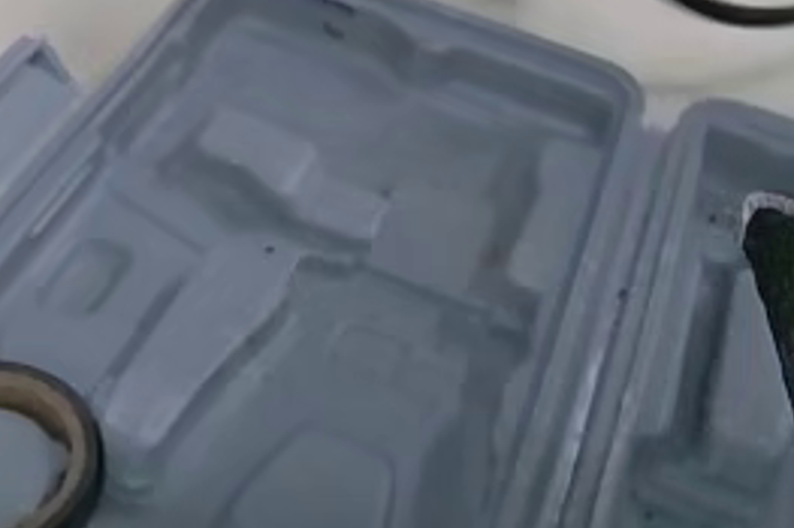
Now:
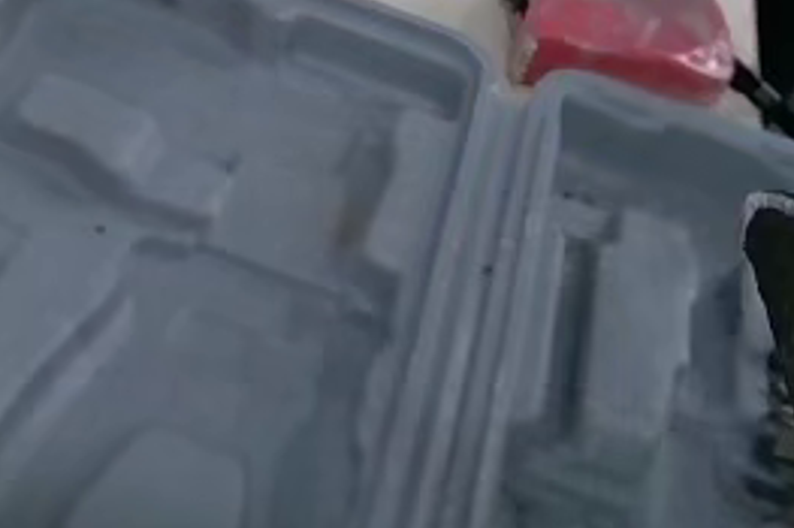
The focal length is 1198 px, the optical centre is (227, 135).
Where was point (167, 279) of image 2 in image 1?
[327, 295]
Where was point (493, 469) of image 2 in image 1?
[618, 478]
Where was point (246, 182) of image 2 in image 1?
[401, 206]
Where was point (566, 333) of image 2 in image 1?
[698, 354]
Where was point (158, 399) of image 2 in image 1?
[316, 403]
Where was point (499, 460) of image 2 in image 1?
[625, 470]
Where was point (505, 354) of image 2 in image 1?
[636, 373]
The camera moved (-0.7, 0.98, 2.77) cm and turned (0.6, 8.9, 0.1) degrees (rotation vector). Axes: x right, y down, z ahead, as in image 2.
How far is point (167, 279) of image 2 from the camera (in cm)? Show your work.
Same point in image 1: (327, 295)
Lens distortion: small
Corrected for the turn = (327, 295) rotated by (-0.6, -8.9, -0.1) degrees = (141, 308)
Shift in y = 308 − 279 = 29 px
Pixels from centre = 308 − 135 = 173 px
Depth = (focal length × move down − pixels from centre × move ahead) / shift = (1198 × 0.98 − 173 × 2.77) / 29 = (1174.04 − 479.21) / 29 = 694.83 / 29 = 24.0 cm
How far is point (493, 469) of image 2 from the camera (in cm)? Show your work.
Same point in image 1: (618, 478)
Lens distortion: small
Corrected for the turn = (618, 478) rotated by (-0.6, -8.9, -0.1) degrees = (422, 478)
Shift in x = 422 − 493 = -71 px
Pixels from centre = 422 − 227 = 195 px
Depth = (focal length × move right − pixels from centre × move ahead) / shift = (1198 × (-0.7) − 195 × 2.77) / (-71) = (-838.6 − 540.15) / (-71) = -1378.75 / (-71) = 19.4 cm
